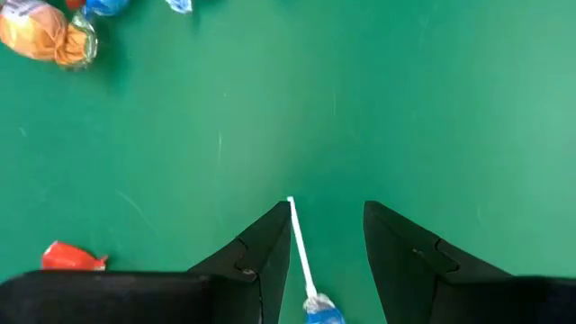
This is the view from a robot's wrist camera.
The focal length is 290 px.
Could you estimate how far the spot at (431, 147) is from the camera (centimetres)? Somewhere near 16.1 centimetres.
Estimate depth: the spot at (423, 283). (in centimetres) Roughly 6.2 centimetres from the viewpoint.
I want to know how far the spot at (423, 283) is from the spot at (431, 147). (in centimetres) About 11.6 centimetres, straight-line.
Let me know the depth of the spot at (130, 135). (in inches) Depth: 6.5 inches.
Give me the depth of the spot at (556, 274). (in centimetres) 15.5 centimetres or so.
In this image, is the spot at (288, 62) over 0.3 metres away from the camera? no
